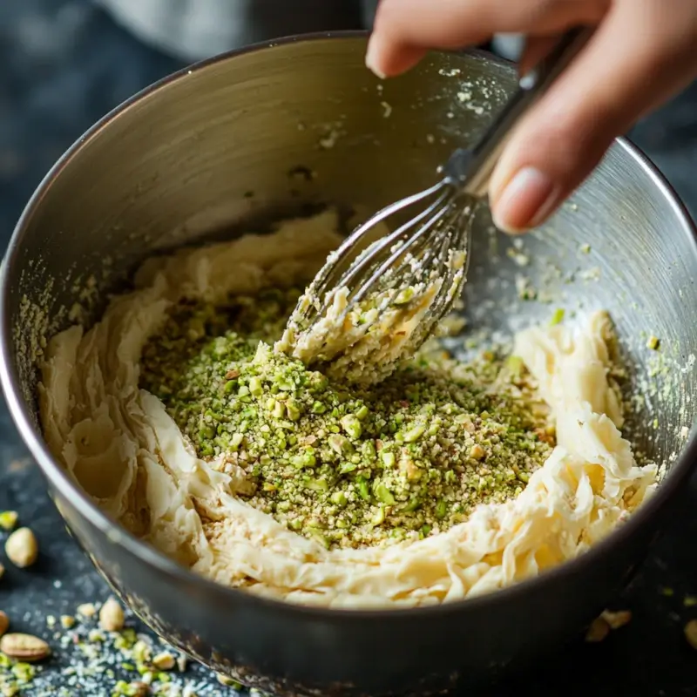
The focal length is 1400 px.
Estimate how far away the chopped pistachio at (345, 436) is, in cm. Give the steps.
Endpoints: (142, 357), (528, 483)
Actual span ≈ 13.8 cm
Span in pixels = sqrt((528 - 142)^2 + (483 - 357)^2) = 406 px
Depth = focal length * actual span / span in pixels = 1400 * 13.8 / 406 = 47.6 cm
